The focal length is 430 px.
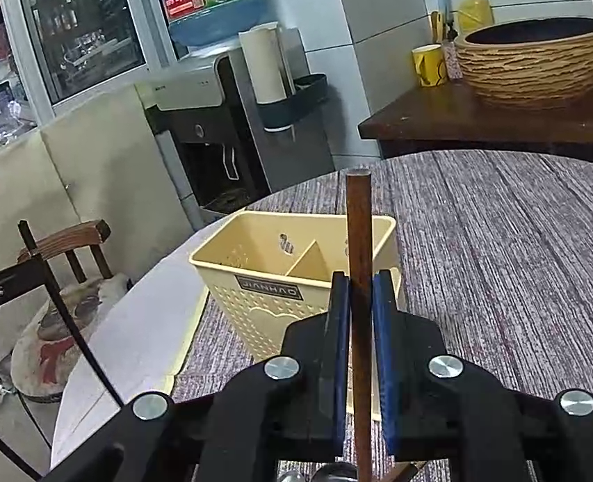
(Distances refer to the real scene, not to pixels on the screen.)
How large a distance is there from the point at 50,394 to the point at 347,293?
75.4 centimetres

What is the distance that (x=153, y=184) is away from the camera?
1.155 metres

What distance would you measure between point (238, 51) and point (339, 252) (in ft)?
2.348

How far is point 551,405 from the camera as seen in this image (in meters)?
0.062

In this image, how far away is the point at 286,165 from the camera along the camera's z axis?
1.050m

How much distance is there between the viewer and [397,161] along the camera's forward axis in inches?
27.78

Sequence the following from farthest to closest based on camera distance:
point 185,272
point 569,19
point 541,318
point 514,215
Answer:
point 569,19
point 185,272
point 514,215
point 541,318

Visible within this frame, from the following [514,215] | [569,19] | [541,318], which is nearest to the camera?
[541,318]

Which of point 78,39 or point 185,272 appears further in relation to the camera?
point 78,39

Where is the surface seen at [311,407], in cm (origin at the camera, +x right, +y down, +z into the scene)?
(0.2, 3.0, 7.3)

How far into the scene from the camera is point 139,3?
1.025m

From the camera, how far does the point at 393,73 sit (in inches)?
40.81

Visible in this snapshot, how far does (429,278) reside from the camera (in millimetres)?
440

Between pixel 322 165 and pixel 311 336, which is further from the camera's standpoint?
pixel 322 165

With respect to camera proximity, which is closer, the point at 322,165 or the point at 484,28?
the point at 484,28

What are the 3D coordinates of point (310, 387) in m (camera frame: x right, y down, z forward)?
(0.002, 0.028, 0.077)

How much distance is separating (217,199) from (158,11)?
0.584 metres

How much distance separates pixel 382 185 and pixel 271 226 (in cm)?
35.8

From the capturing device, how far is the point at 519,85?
685mm

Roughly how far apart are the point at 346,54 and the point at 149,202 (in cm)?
66.4

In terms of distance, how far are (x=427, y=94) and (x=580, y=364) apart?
2.918 feet

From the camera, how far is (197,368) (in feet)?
1.425

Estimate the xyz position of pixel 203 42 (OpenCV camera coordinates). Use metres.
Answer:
(-0.241, -0.474, 0.950)
